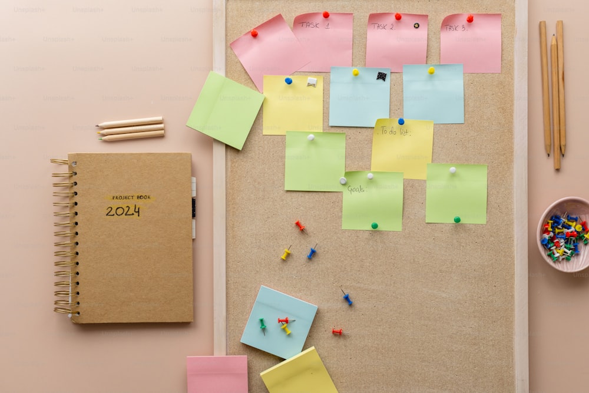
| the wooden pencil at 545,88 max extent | 17.2 cm. |
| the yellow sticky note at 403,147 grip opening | 7.5 cm. |
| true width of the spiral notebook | 17.4 cm. |
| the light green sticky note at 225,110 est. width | 7.7 cm. |
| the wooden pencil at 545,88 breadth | 0.7 cm. |
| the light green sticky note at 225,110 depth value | 73.4 cm. |
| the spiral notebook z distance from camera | 73.7 cm. |
